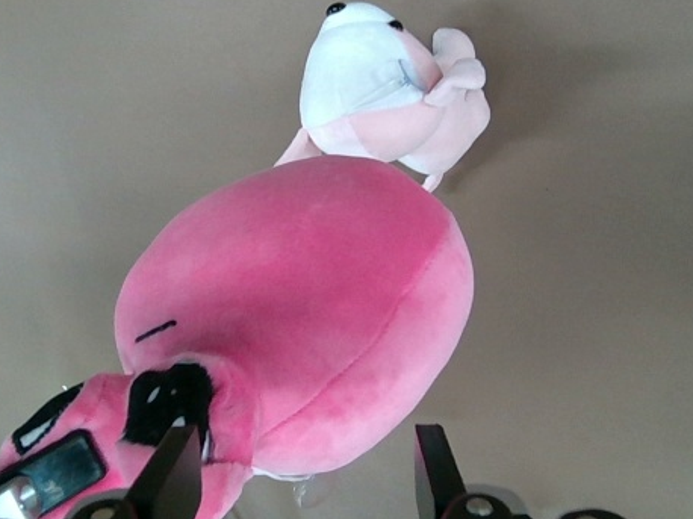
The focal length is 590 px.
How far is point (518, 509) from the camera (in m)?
0.688
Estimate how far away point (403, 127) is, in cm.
39.4
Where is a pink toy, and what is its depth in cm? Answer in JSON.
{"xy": [291, 313], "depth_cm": 19.1}
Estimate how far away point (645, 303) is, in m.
0.524
